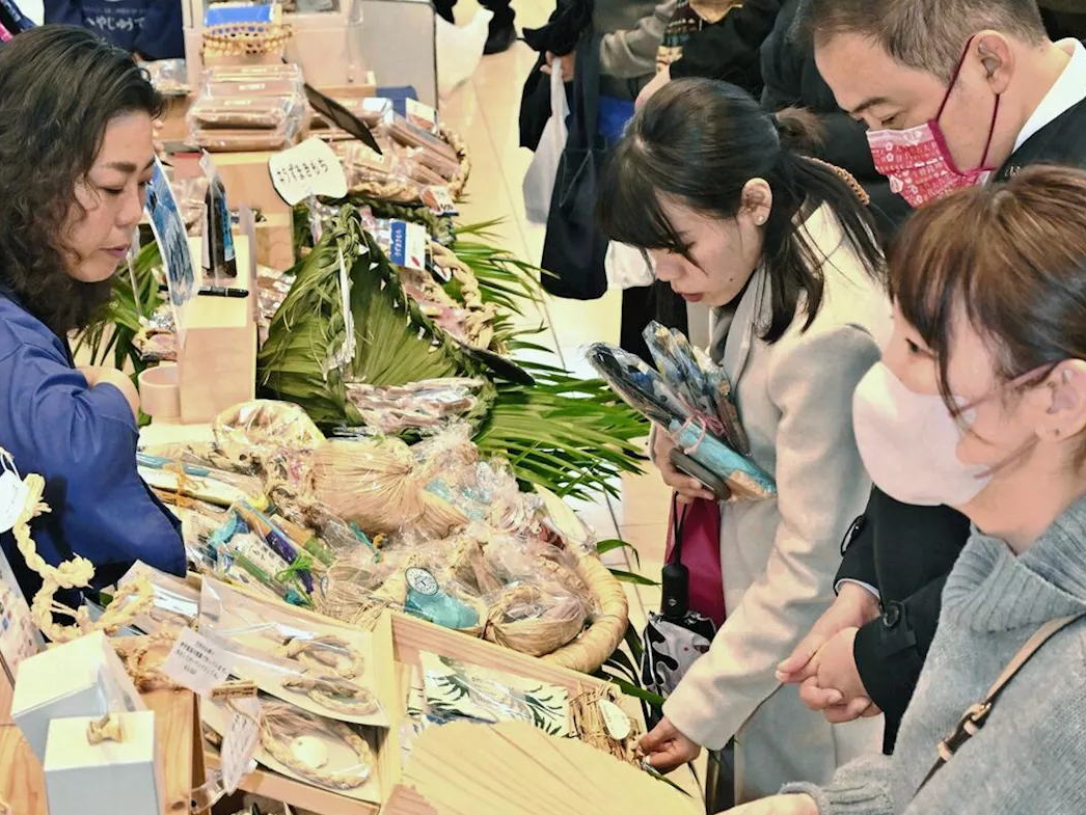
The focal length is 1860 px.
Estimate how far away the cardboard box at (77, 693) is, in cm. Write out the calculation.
Edge pixels: (13, 720), (122, 664)
True size ≈ 11.7 cm
Apparent size = sqrt((122 - 13)^2 + (720 - 664)^2) = 123 px
Depth = focal length * true size / apparent size = 1860 * 11.7 / 123 = 176.9 cm
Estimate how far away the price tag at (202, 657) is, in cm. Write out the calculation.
Edge pixels: (172, 645), (229, 678)
True size ≈ 6.9 cm
Apparent size = sqrt((229 - 172)^2 + (678 - 645)^2) = 66 px
Depth = focal length * true size / apparent size = 1860 * 6.9 / 66 = 194.5 cm
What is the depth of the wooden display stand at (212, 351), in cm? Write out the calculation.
Edge pixels: (210, 294), (210, 422)
True size ≈ 24.6 cm
Apparent size = 422 - 294 = 128 px
Depth = focal length * true size / apparent size = 1860 * 24.6 / 128 = 357.5 cm
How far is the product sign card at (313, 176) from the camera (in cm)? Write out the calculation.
Edge pixels: (275, 190), (339, 160)
True size ≈ 16.9 cm
Apparent size = sqrt((339 - 275)^2 + (190 - 160)^2) = 71 px
Depth = focal length * true size / apparent size = 1860 * 16.9 / 71 = 442.7 cm
